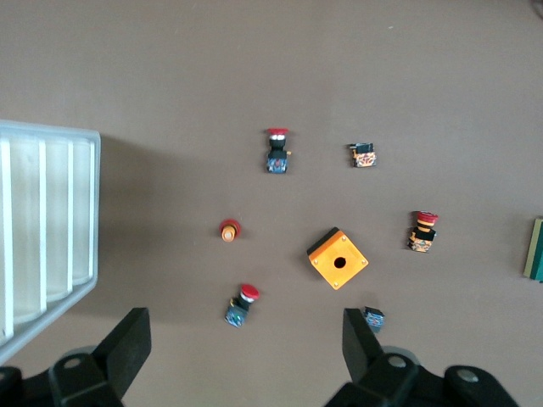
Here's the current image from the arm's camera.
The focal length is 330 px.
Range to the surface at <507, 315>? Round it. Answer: ~69 cm
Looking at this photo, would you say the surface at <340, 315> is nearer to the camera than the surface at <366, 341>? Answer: no
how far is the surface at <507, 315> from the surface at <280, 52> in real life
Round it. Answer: ~70 cm
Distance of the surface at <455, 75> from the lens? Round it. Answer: ~60 cm
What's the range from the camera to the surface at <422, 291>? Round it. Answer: ~67 cm
